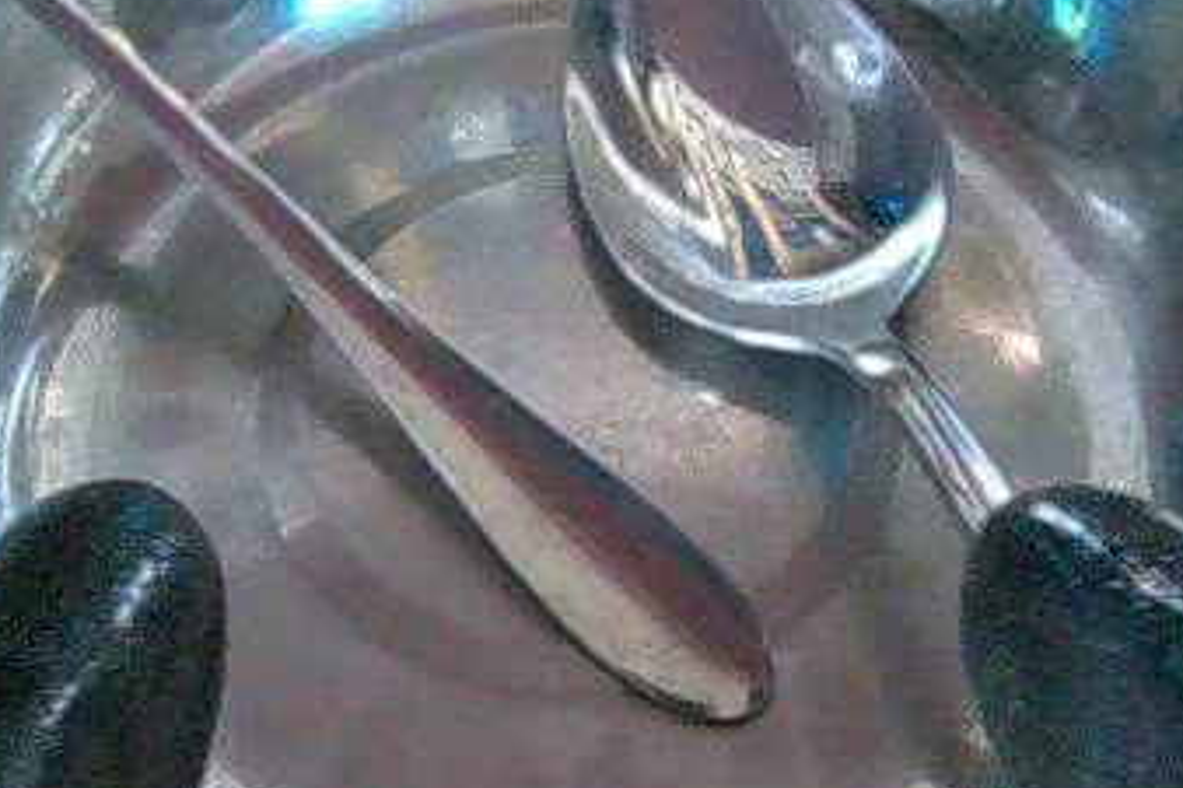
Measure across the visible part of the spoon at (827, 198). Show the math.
Physical span ≈ 3.7 cm
Opposite edges: (700, 327), (925, 101)
Apparent span = √((925 − 700)² + (327 − 101)²) = 319 px
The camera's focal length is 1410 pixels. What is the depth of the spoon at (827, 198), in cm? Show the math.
Depth = focal length × physical span / apparent span = 1410 × 3.7 / 319 = 16.4 cm
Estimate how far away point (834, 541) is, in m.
0.150
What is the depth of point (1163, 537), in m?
0.090
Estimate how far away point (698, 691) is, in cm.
14.1
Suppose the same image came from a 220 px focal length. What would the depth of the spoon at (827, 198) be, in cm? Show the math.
Depth = focal length × physical span / apparent span = 220 × 3.7 / 319 = 2.6 cm
